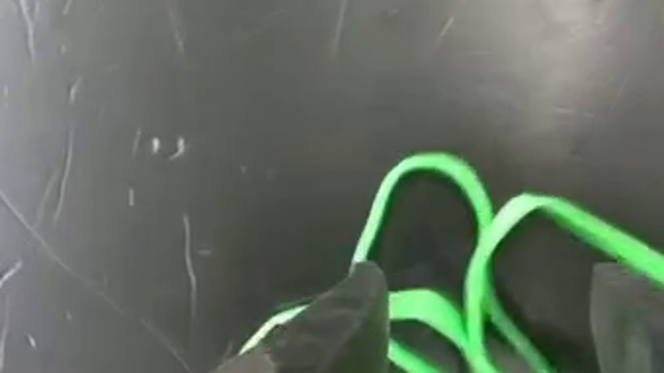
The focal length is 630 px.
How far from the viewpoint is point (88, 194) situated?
0.465ft

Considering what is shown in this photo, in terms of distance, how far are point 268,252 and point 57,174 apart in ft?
0.16

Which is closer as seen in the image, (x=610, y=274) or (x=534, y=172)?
(x=610, y=274)

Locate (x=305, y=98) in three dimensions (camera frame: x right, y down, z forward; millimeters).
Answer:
(-5, -18, 132)

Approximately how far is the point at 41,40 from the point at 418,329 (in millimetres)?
98

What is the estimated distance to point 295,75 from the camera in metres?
0.13

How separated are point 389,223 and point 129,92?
6.0cm

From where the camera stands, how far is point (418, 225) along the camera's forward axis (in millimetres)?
128

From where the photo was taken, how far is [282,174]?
13.3cm

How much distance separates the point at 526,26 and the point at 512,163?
0.090ft

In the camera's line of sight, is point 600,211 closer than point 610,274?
No

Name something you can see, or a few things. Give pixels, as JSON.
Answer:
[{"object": "tangled green band", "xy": [477, 282]}]

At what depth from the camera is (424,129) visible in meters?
0.13

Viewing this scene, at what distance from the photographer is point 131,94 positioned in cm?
13.9

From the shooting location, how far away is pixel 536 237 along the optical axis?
0.405ft

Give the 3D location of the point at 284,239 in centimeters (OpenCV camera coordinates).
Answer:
(-0.9, 1.1, 13.4)

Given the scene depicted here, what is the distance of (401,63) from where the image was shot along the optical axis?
0.417 feet
